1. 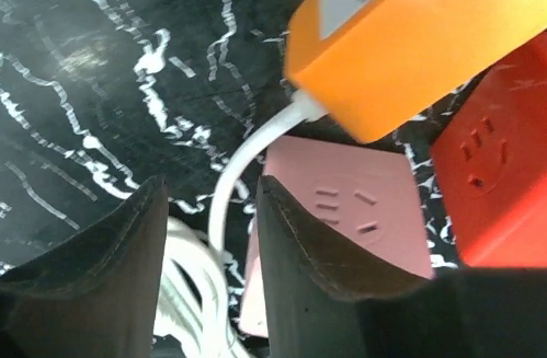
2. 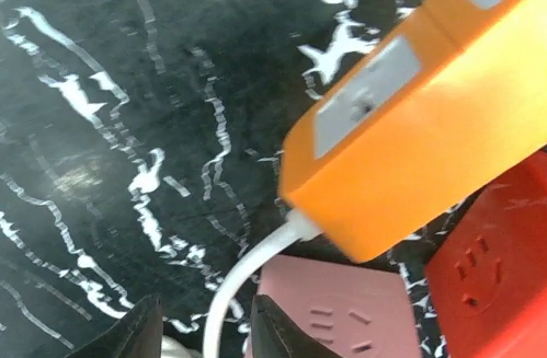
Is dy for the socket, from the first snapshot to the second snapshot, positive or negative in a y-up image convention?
negative

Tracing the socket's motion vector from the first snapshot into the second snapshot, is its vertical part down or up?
down

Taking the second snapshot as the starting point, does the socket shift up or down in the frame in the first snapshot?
up

